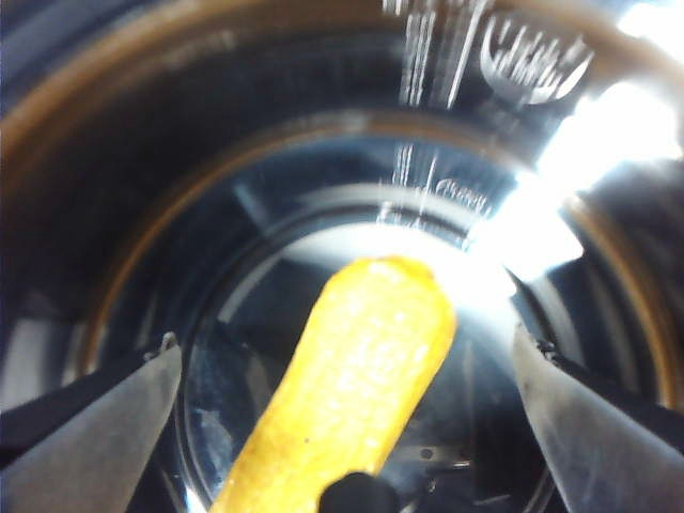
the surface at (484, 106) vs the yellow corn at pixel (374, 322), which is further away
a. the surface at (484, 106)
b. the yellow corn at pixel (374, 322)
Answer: a
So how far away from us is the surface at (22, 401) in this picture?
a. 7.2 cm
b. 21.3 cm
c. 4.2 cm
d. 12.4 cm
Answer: d
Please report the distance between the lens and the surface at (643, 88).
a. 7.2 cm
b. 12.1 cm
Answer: b
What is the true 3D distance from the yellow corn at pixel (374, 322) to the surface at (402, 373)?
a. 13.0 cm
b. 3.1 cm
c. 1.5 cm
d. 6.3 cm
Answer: c
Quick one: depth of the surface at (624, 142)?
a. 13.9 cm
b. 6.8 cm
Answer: a
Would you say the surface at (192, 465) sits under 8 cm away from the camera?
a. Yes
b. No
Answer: b
